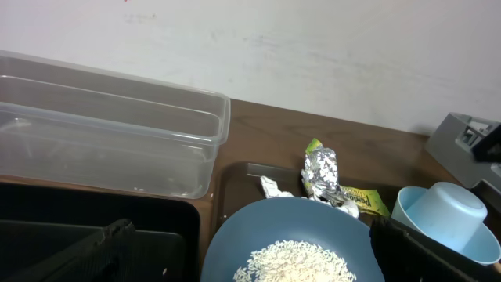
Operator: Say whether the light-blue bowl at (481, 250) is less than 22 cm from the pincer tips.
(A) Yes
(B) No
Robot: (B)
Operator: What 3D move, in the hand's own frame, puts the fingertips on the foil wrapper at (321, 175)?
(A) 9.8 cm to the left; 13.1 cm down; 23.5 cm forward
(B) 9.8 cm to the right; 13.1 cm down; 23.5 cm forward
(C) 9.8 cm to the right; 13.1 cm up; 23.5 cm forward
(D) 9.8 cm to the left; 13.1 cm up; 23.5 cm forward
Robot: (B)
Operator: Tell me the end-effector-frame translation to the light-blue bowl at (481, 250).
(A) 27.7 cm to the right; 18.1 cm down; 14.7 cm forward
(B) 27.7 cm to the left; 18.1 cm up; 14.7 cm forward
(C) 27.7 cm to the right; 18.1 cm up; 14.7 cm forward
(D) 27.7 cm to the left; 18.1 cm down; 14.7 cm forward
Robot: (A)
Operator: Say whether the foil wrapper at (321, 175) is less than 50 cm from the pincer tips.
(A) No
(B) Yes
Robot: (B)
